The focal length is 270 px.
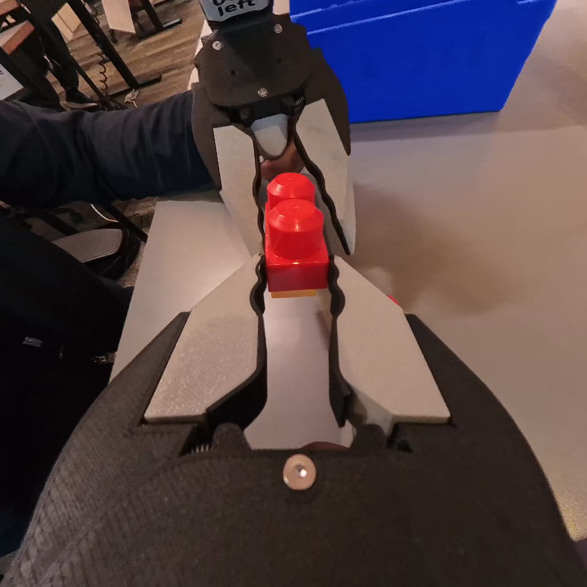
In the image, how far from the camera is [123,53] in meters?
3.083

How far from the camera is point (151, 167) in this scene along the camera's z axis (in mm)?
328

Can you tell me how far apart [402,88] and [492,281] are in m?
0.220

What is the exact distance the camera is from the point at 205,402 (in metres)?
0.067

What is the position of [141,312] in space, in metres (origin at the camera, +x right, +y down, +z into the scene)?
(-0.159, 0.019, 0.293)

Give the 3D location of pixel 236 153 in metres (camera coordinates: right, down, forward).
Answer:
(-0.037, -0.092, 0.177)

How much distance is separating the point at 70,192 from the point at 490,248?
48.7 centimetres

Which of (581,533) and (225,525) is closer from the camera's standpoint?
(225,525)

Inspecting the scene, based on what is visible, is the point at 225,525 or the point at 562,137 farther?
the point at 562,137

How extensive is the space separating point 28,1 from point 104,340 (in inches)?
85.49

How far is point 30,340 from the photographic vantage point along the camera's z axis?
0.302 metres

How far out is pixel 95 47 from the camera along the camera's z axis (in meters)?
3.364

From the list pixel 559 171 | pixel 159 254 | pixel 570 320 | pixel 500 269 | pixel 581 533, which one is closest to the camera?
pixel 581 533

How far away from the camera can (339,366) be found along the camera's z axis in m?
0.075

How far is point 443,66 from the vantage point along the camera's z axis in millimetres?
250

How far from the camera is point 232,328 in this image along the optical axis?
88mm

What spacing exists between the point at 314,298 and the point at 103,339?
0.307m

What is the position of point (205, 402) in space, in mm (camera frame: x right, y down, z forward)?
(-21, 26, 67)

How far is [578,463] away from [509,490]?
0.168 meters

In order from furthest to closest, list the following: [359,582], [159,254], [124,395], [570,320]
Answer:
[159,254] → [570,320] → [124,395] → [359,582]

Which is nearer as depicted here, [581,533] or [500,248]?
[581,533]

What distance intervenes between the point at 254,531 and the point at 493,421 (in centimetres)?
5.5

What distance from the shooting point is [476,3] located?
0.204 m
